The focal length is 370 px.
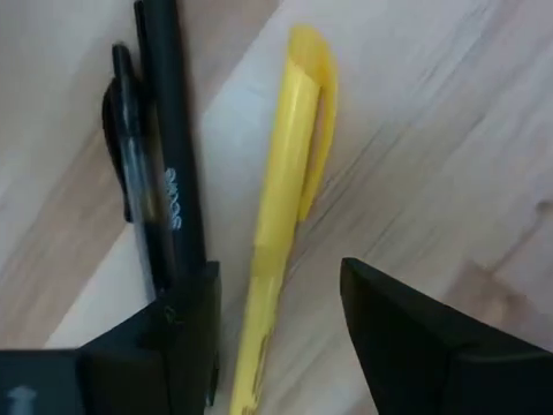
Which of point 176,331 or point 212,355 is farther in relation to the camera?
point 212,355

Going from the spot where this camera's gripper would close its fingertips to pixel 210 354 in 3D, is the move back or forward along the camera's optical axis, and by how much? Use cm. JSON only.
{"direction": "back", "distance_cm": 2.1}

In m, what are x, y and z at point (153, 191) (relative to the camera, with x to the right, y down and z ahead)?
(-0.039, -0.005, 0.115)

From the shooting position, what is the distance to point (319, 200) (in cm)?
11.7

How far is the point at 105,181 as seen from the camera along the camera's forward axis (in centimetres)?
12.2

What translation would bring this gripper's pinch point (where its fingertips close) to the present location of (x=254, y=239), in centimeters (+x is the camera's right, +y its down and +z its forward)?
(-0.8, -1.0, 0.5)

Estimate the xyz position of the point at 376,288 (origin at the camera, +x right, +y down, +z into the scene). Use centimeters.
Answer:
(2.2, 1.8, 8.5)

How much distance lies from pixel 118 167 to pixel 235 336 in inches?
2.68

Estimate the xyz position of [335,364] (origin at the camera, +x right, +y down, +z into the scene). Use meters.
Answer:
(0.019, 0.052, 0.124)

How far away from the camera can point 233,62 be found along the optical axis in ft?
0.371

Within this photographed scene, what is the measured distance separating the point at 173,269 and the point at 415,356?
0.077 m

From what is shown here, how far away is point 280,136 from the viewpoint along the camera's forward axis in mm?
106

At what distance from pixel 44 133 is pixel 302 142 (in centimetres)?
8.8

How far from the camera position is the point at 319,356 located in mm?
124

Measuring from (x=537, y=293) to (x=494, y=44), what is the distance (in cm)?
7.3

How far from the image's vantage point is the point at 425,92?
0.362 feet

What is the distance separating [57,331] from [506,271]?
15.3 centimetres

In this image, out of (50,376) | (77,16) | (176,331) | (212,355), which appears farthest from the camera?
(77,16)

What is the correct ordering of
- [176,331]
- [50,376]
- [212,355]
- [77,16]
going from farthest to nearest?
[77,16]
[212,355]
[176,331]
[50,376]

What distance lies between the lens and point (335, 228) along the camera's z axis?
118mm

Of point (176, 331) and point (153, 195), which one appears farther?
point (153, 195)

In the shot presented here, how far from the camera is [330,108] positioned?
4.33 inches

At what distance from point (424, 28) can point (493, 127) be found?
3.4 centimetres

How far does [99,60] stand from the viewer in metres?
0.116

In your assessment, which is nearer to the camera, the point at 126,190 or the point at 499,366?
the point at 499,366

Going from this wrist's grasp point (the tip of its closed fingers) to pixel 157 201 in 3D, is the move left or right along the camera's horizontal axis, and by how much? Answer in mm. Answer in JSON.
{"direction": "left", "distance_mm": 38}

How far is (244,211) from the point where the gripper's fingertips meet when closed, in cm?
2.4
